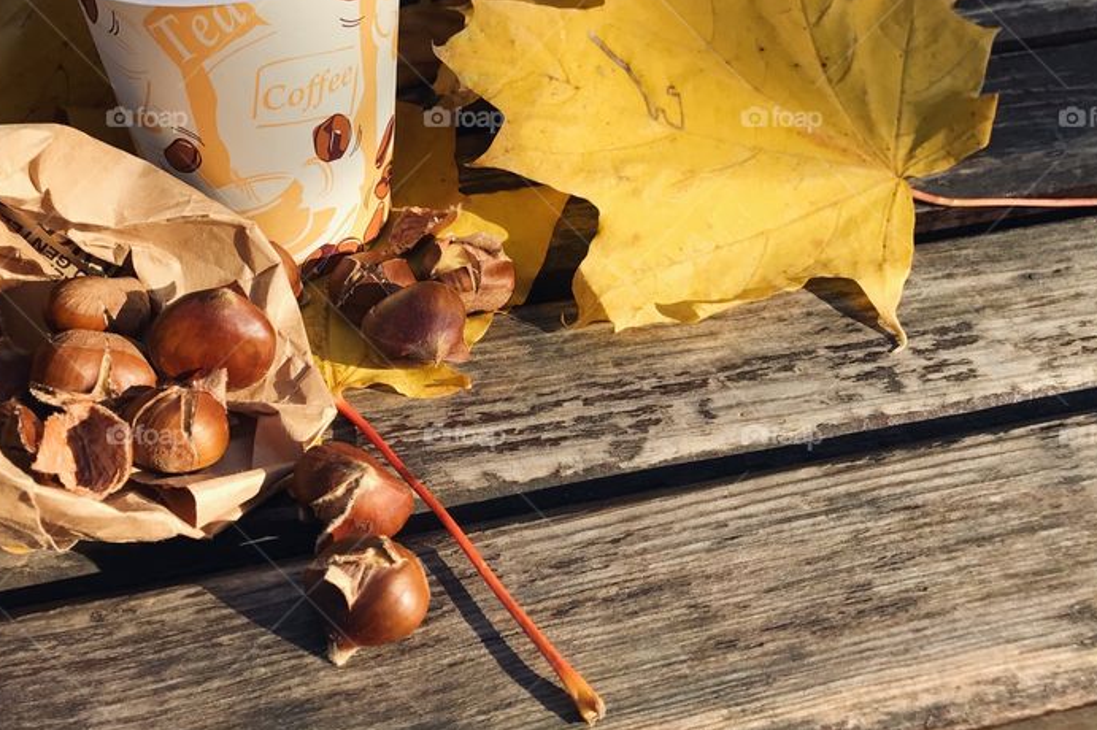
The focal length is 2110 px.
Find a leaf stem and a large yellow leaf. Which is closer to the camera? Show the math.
Leaf stem: at (486, 572), depth ≈ 42.9 cm
Large yellow leaf: at (723, 96), depth ≈ 48.7 cm
Compare the depths: 42.9 < 48.7
Closer to the camera: leaf stem
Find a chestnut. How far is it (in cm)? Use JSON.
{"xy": [367, 594], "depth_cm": 41.8}
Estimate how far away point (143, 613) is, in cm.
43.1
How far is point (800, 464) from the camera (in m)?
0.46
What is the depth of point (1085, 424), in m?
0.46
